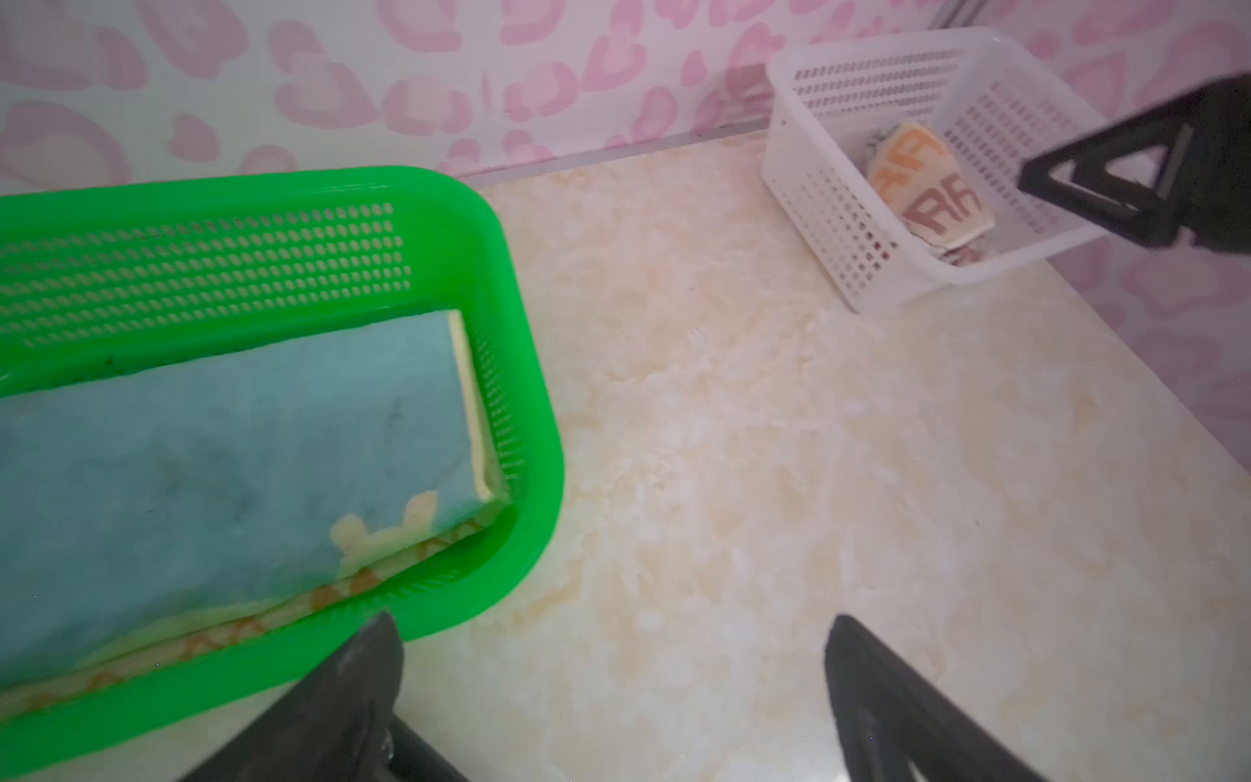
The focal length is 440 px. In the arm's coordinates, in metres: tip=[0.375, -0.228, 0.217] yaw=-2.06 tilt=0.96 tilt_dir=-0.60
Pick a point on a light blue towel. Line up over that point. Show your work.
Light blue towel: pixel (197, 484)
Spot straight below the gripper: (555, 640)
Gap right in the image ≈ -0.204 m
Gap up in the image ≈ 0.074 m
Image right, in the arm's axes = (cos(yaw), sin(yaw)) = (cos(-2.06), sin(-2.06)) = (-0.470, -0.883)
Image up, in the arm's axes = (-sin(yaw), cos(yaw)) = (0.883, -0.470)
Move = gap right × image right + gap up × image up = -0.204 × (-0.470, -0.883) + 0.074 × (0.883, -0.470) = (0.161, 0.145) m
Goal = tip + move = (0.375, -0.228) + (0.161, 0.145) = (0.536, -0.083) m
Length of the move = √(0.161² + 0.145²) = 0.217 m
Already lined up (within 0.02 m)? 0.217 ≥ 0.02, so no
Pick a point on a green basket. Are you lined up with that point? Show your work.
Green basket: pixel (145, 275)
Spot straight below the gripper: (555, 640)
Gap right in the image ≈ -0.273 m
Gap up in the image ≈ 0.197 m
Image right, in the arm's axes = (cos(yaw), sin(yaw)) = (cos(-2.06), sin(-2.06)) = (-0.470, -0.883)
Image up, in the arm's axes = (-sin(yaw), cos(yaw)) = (0.883, -0.470)
Move = gap right × image right + gap up × image up = -0.273 × (-0.470, -0.883) + 0.197 × (0.883, -0.470) = (0.302, 0.148) m
Goal = tip + move = (0.375, -0.228) + (0.302, 0.148) = (0.677, -0.080) m
Length of the move = √(0.302² + 0.148²) = 0.336 m
Lined up (within 0.02 m)? 0.336 ≥ 0.02, so no
